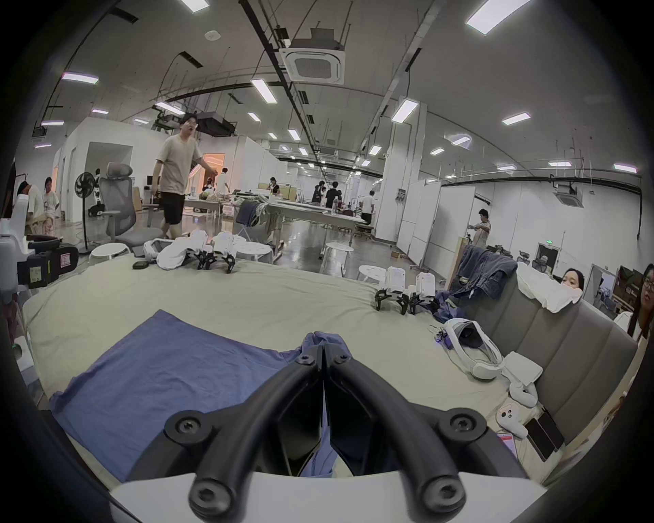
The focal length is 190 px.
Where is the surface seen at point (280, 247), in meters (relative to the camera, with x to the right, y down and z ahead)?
(-0.782, -0.249, 3.158)

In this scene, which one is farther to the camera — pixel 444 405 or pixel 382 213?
pixel 382 213

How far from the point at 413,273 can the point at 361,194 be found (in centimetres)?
431.5

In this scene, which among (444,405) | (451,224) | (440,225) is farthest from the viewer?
(440,225)

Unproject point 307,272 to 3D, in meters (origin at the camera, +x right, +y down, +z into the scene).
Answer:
(-0.110, 0.061, 1.077)

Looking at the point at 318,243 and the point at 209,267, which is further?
the point at 318,243

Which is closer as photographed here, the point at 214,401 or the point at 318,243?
the point at 214,401

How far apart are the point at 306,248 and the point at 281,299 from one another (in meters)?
3.070

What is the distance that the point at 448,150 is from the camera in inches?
227.76

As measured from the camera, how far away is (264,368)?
0.405 meters

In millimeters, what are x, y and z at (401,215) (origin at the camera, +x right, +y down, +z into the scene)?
(2367, -1485, 5770)

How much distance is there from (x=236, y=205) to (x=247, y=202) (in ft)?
0.549

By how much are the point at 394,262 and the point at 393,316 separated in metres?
3.388

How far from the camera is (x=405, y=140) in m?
5.143

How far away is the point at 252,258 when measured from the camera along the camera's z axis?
1331 mm

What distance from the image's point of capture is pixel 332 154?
709.1cm

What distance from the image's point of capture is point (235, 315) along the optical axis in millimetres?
578

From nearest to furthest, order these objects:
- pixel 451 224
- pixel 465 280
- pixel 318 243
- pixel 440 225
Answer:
pixel 465 280 < pixel 451 224 < pixel 440 225 < pixel 318 243

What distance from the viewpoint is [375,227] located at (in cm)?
598.1

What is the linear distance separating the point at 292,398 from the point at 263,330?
534 mm

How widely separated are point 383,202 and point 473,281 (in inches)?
215.54

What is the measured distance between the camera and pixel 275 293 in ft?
2.569

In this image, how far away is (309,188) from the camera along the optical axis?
273.81 inches
